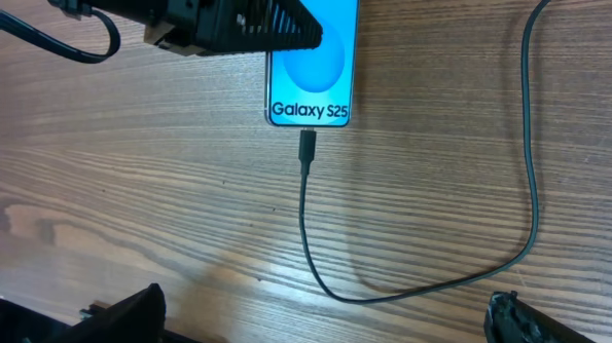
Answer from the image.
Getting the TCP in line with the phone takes 0.5 inches left and 1.6 inches up.
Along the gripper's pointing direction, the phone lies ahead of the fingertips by 7.4 inches.
